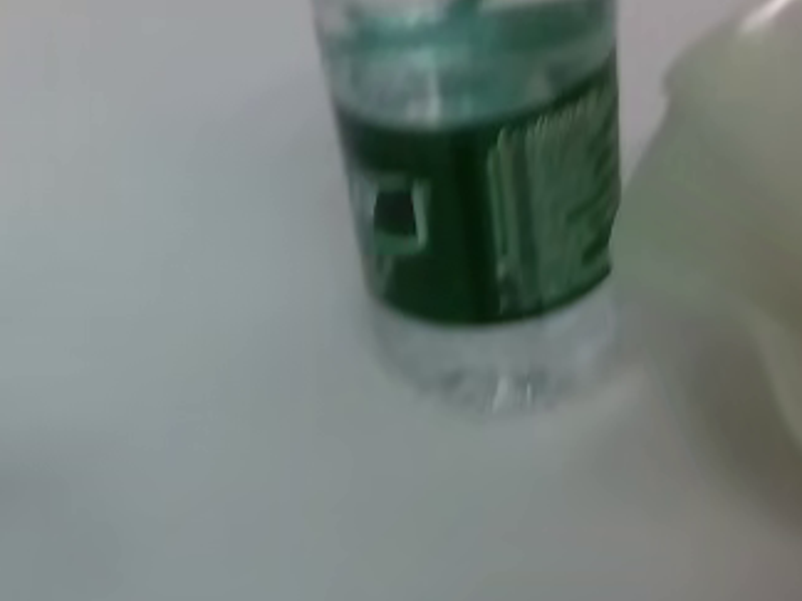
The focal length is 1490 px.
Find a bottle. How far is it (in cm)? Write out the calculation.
Location: (491, 157)
Opposite edges: (341, 138), (618, 132)
Span in pixels = √((618 - 341)² + (138 - 132)²) = 277 px
Physical span ≈ 5.6 cm
Distance = focal length · physical span / span in pixels = 1490 · 5.6 / 277 = 30.1 cm
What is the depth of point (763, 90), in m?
0.349
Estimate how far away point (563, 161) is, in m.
0.301
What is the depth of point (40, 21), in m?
0.568
